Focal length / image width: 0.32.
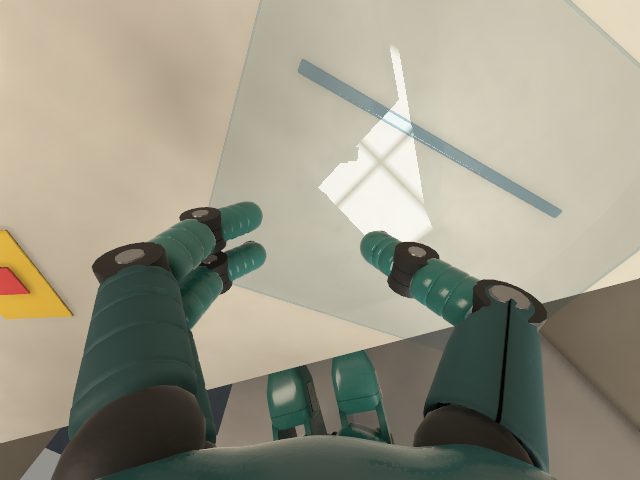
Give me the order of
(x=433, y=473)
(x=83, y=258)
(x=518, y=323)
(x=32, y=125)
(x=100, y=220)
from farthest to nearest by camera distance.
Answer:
(x=83, y=258) → (x=100, y=220) → (x=32, y=125) → (x=518, y=323) → (x=433, y=473)

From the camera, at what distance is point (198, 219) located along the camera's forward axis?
93mm

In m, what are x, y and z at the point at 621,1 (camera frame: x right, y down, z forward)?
(0.222, -0.176, 0.170)

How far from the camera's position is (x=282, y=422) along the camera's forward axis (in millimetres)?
585

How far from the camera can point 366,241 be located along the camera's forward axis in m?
0.114

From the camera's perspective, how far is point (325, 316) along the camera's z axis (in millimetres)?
325

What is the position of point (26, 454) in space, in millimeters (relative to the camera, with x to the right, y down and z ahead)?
(-1694, 1238, 1334)

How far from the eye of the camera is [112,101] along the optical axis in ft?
0.633

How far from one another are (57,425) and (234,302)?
1.691 feet

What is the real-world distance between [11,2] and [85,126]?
3.13 inches

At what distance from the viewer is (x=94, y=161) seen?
21.6 cm

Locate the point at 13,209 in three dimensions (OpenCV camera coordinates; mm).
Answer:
(-314, -31, 237)

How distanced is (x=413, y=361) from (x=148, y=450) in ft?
3.334

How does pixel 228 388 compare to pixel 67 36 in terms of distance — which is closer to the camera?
pixel 67 36

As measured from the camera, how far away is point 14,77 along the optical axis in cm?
18.3

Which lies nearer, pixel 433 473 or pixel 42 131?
pixel 433 473

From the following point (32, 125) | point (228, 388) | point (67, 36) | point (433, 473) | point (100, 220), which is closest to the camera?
point (433, 473)

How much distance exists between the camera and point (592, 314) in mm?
572

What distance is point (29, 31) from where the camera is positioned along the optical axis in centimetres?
17.0

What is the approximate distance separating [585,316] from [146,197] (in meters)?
0.961

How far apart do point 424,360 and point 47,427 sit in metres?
1.017

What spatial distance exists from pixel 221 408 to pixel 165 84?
7.327ft

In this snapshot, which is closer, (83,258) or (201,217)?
(201,217)
